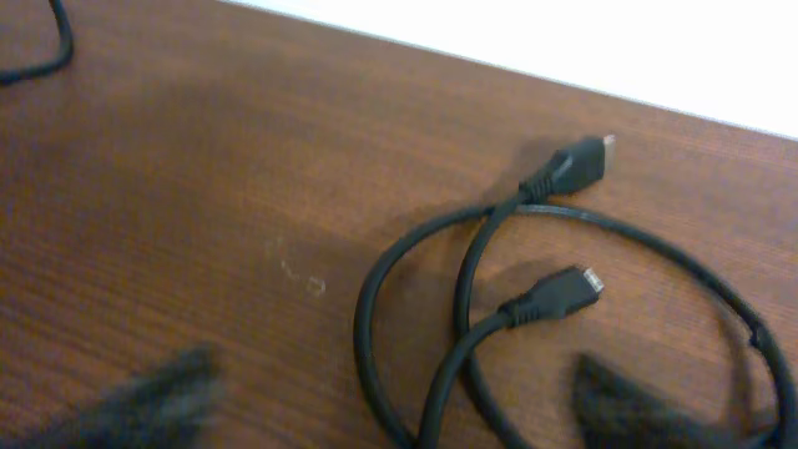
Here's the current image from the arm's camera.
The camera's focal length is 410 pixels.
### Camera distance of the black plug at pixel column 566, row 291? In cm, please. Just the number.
16

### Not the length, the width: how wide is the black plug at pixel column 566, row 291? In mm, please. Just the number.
17

